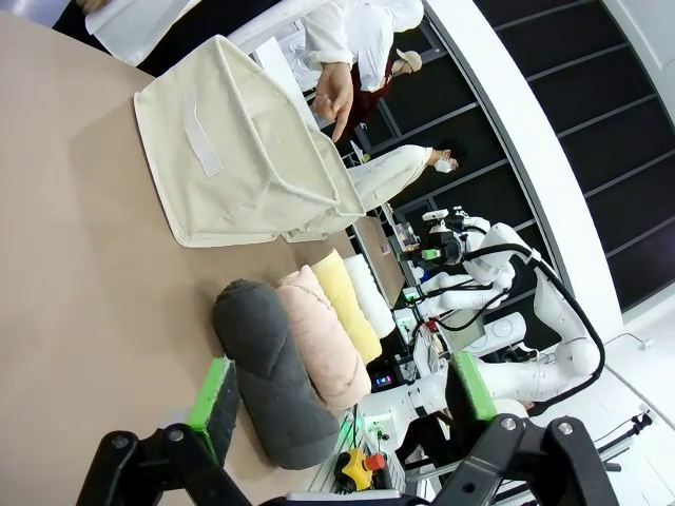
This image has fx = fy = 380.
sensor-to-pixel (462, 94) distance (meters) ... 3.8
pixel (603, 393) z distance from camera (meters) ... 2.8
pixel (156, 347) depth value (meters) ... 0.3
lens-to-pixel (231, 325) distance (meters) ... 0.4
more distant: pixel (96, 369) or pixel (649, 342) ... pixel (649, 342)
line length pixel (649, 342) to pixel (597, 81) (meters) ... 2.9
